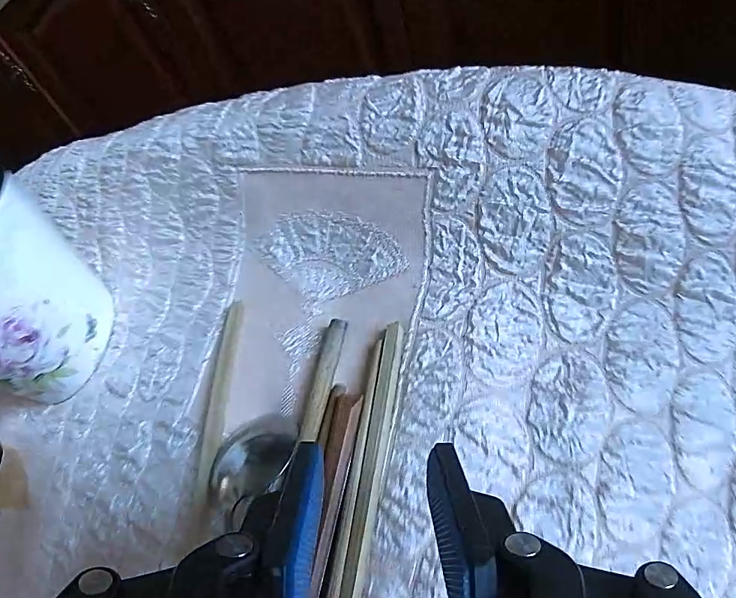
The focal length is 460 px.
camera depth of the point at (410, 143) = 19cm
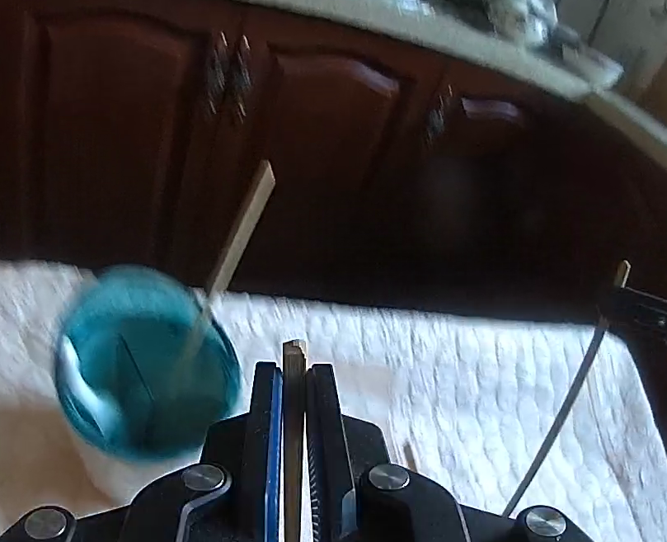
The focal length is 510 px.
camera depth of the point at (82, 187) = 86cm
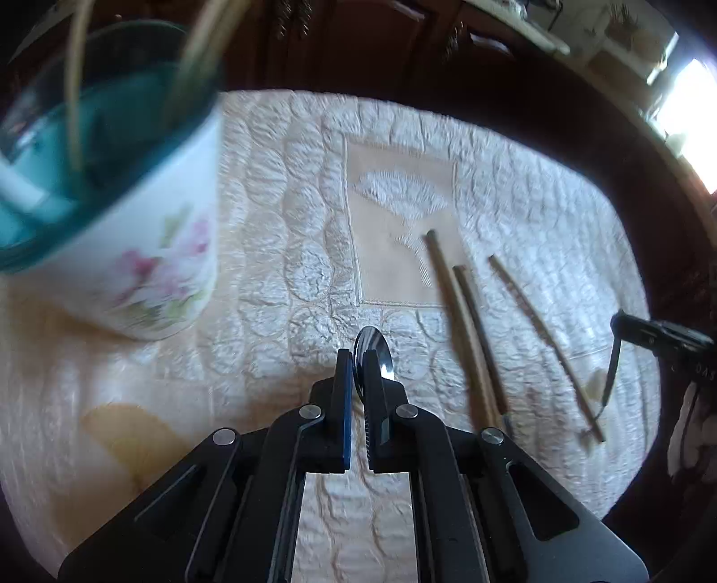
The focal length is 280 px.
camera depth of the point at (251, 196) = 18cm
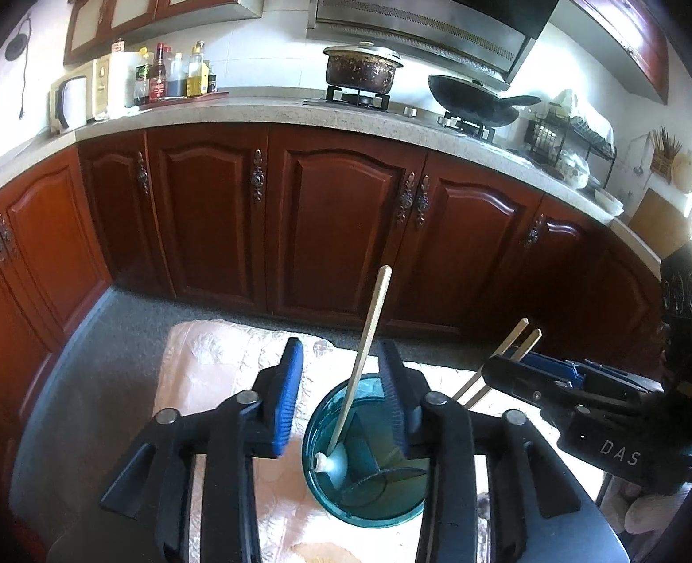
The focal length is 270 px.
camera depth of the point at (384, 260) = 82cm
